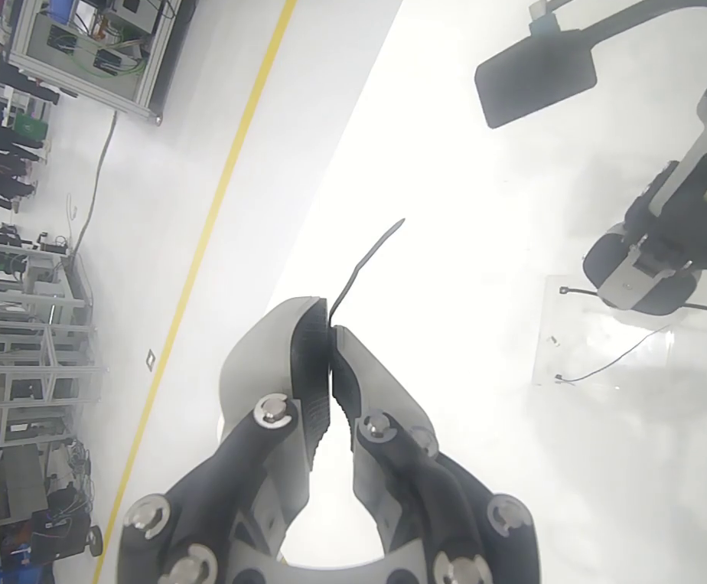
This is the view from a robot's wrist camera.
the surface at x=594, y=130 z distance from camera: 35 centimeters
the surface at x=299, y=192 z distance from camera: 167 centimeters
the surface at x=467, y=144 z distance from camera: 43 centimeters
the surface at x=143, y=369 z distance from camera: 251 centimeters
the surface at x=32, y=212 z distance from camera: 517 centimeters
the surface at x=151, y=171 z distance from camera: 277 centimeters
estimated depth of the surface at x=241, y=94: 206 centimeters
